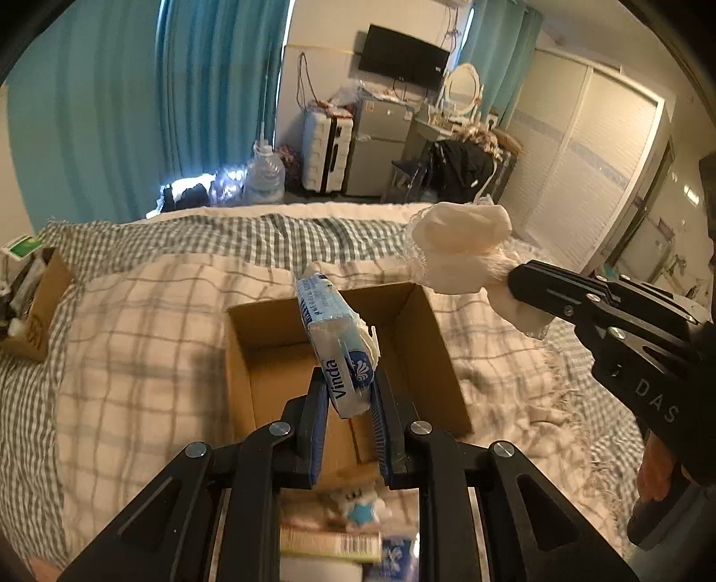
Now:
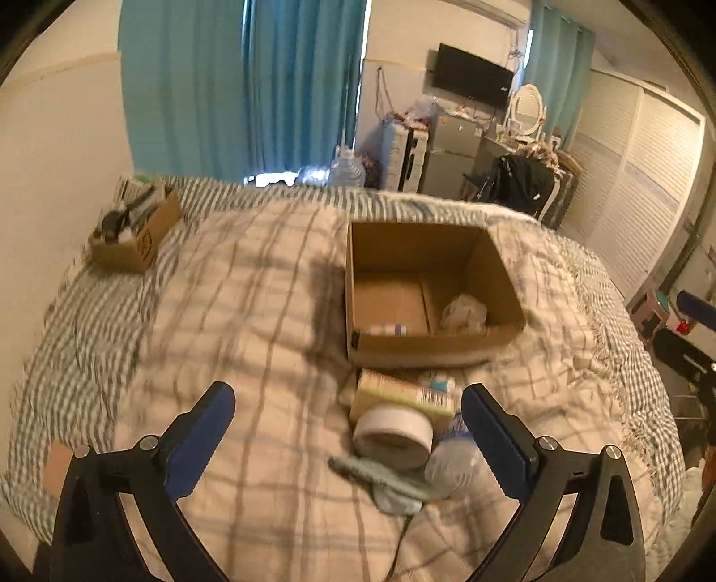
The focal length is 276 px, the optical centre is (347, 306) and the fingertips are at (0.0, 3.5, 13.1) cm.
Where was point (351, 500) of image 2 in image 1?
out of view
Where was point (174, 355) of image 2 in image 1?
[84, 504]
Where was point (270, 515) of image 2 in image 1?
out of view
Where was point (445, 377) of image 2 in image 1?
[373, 495]
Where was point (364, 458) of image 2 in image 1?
out of view
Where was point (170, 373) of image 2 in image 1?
[89, 524]
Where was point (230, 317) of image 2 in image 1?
[119, 454]
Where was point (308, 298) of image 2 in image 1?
[194, 418]
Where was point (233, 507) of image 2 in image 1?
out of view
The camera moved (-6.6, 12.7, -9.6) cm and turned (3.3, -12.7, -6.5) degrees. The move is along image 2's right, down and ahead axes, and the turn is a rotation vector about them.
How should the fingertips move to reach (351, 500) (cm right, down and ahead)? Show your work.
In image 1: out of view, so can't triangulate
Depth ≈ 19.5 cm
Right of the camera ≈ 0.4 cm
Down from the camera ≈ 16.7 cm
From the fingertips = (right, down, depth) - fingertips = (0.4, 16.7, 19.5) - (0.0, 3.5, 13.1) = (0.4, 13.2, 6.4) cm
Between the fingers? no
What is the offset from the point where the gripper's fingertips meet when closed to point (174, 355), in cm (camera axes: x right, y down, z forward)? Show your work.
In image 1: (84, 504)
Lens distortion: too large to triangulate
Depth ≈ 26.6 cm
Right of the camera ≈ -19.6 cm
Down from the camera ≈ 5.6 cm
From the fingertips = (right, down, depth) - fingertips = (-19.6, 5.6, 26.6) - (0.0, 3.5, 13.1) = (-19.6, 2.1, 13.5) cm
Between the fingers? no
